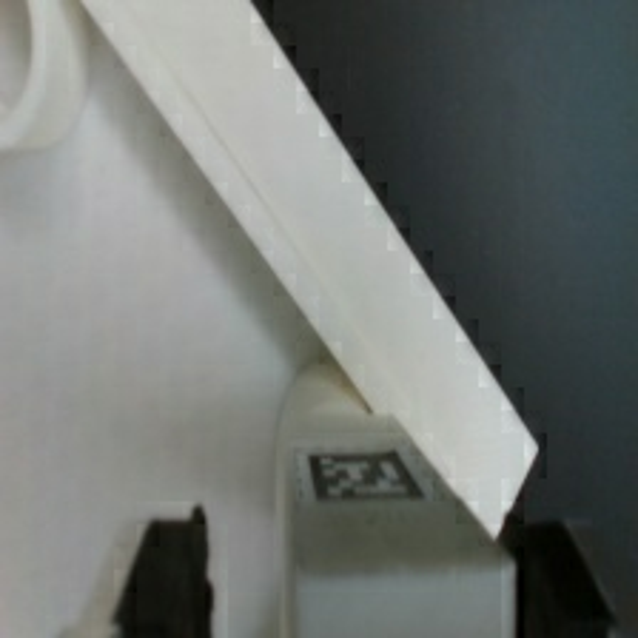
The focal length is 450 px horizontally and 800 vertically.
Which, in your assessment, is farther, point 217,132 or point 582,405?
point 582,405

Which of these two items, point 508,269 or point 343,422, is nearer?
point 343,422

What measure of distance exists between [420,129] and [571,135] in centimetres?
5.3

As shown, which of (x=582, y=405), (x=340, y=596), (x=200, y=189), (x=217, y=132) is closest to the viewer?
(x=340, y=596)

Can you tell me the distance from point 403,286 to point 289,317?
43 mm

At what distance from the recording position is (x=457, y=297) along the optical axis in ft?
0.523

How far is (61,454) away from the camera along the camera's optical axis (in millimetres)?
152

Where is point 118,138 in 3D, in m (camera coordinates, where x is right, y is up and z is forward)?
(-0.064, 0.031, 0.141)

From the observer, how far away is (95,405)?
0.151 meters

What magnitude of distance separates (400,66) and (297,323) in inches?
2.32

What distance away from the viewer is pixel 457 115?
15.2 centimetres

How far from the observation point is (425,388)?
0.435 ft

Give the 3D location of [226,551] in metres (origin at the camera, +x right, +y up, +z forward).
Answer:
(-0.035, -0.048, 0.162)

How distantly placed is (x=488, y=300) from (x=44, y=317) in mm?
150

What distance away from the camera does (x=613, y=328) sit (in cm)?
16.7

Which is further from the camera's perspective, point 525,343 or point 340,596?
point 525,343

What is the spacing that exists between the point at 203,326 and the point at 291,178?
49mm

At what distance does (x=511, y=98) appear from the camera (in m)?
0.153

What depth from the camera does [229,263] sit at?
0.149m

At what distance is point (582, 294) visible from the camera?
16.4cm

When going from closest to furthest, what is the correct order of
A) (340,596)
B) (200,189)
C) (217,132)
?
1. (340,596)
2. (217,132)
3. (200,189)

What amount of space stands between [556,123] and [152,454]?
0.502ft

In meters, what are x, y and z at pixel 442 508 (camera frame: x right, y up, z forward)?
(0.021, -0.019, 0.080)
